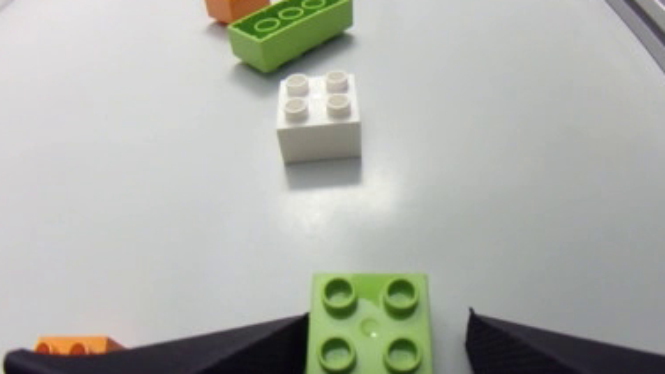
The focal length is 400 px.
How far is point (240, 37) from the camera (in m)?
0.177
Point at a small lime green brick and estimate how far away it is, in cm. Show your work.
Pixel: (371, 318)
Endpoints: (309, 336), (429, 336)
Apparent size = 429 - 309 = 120 px
Real size ≈ 3.0 cm
Depth = focal length × real size / apparent size = 400 × 3.0 / 120 = 10.0 cm
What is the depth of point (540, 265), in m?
0.132
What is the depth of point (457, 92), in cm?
18.4
